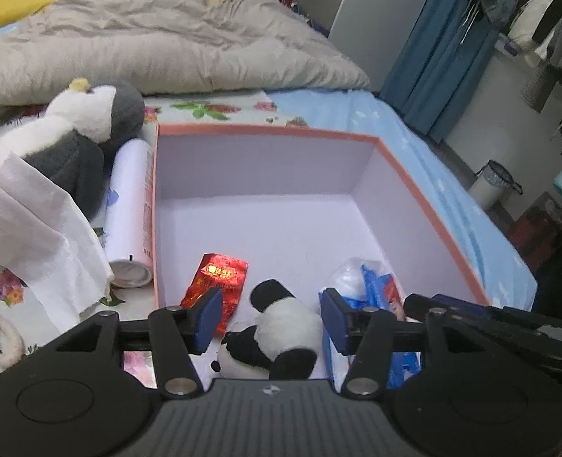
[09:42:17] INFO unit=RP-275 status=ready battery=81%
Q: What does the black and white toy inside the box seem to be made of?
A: It seems to be made of soft, plush fabric.
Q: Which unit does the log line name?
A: RP-275
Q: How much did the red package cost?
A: Can't tell from the photo.
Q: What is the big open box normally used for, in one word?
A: Storage
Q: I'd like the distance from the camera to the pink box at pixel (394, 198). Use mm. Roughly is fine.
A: ~406 millimeters.
